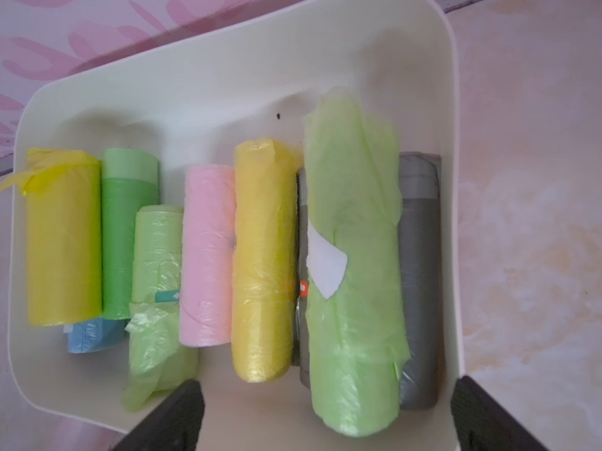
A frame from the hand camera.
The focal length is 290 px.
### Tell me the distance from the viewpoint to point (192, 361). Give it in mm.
247 mm

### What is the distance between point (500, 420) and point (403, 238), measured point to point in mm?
111 mm

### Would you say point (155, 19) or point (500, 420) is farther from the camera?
point (155, 19)

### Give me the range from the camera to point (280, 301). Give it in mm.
197 mm

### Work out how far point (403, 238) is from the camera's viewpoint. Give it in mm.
171 mm

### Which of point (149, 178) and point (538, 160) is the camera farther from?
point (149, 178)

